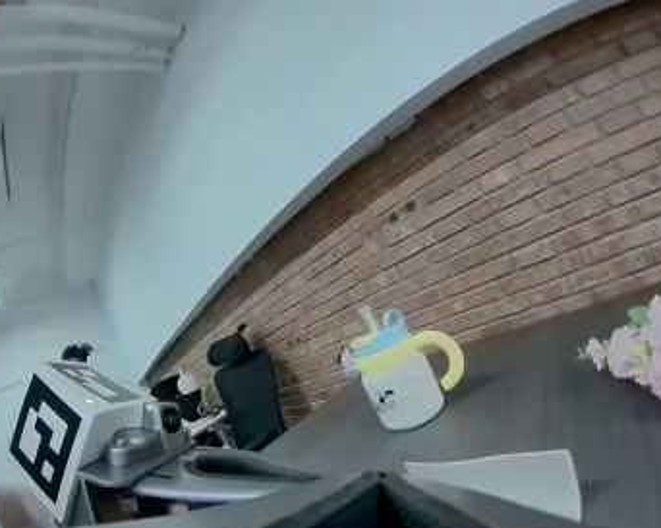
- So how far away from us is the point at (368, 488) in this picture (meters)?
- It's 0.079 meters away.
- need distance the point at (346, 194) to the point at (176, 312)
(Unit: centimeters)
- The distance is about 152.9 centimeters.
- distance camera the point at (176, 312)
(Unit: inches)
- Close to 76.8 inches.
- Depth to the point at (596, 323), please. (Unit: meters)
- Maybe 0.404 meters.
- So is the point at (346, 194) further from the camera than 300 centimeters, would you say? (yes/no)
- no
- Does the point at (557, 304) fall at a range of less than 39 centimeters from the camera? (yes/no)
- no
